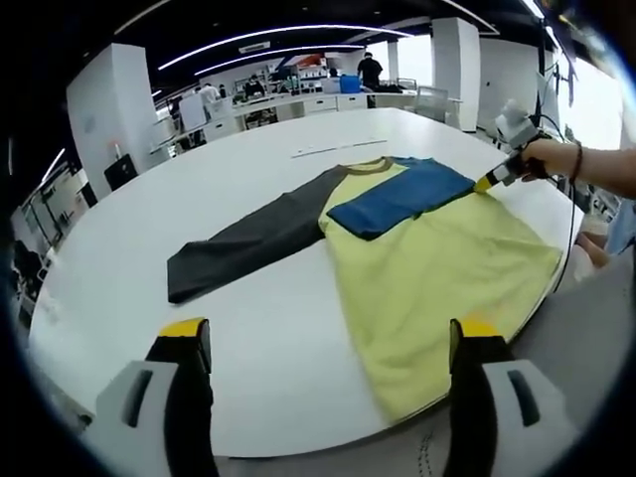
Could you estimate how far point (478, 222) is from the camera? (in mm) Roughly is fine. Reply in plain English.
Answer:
The camera sees point (478, 222) at a depth of 280mm.
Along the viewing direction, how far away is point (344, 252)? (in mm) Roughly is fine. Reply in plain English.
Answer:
Point (344, 252) has a depth from the camera of 258mm.
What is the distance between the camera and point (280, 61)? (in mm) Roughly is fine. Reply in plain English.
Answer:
The distance between the camera and point (280, 61) comes out to 4291mm.
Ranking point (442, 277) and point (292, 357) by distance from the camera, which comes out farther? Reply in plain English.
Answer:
Of the pair point (442, 277) and point (292, 357), the one farther out is point (442, 277).
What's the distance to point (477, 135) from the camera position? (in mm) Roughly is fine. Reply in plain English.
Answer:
From the viewpoint of this photo, point (477, 135) is 3046mm away.
